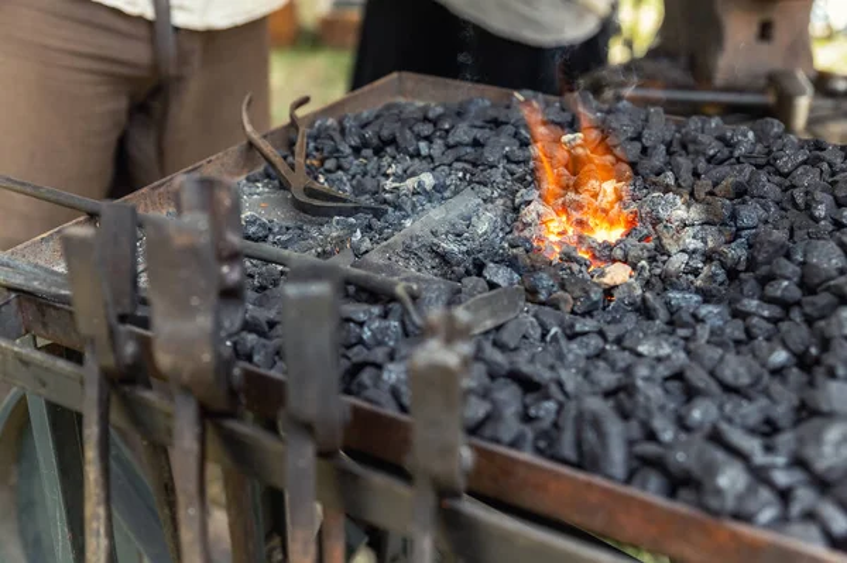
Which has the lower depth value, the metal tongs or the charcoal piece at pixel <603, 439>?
charcoal piece
